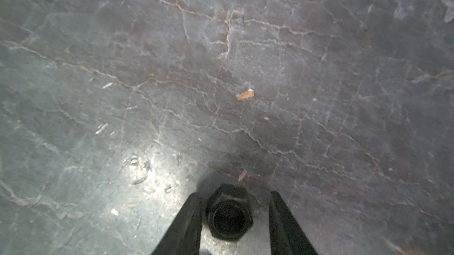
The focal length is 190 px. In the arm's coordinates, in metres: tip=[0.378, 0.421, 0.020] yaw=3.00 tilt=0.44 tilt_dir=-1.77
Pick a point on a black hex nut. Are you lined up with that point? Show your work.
Black hex nut: pixel (229, 212)
Spot straight below the gripper: (236, 207)
Gap right in the image ≈ -0.004 m
Gap up in the image ≈ -0.002 m
Image right, in the arm's axes = (cos(yaw), sin(yaw)) = (cos(3.00), sin(3.00)) = (-0.990, 0.141)
Image up, in the arm's axes = (-sin(yaw), cos(yaw)) = (-0.141, -0.990)
Move = gap right × image right + gap up × image up = -0.004 × (-0.990, 0.141) + (-0.002) × (-0.141, -0.990) = (0.004, 0.001) m
Goal = tip + move = (0.378, 0.421) + (0.004, 0.001) = (0.382, 0.422) m
Distance to move = √(0.004² + 0.001²) = 0.004 m
Lined up (within 0.02 m)? 0.004 < 0.02, so yes
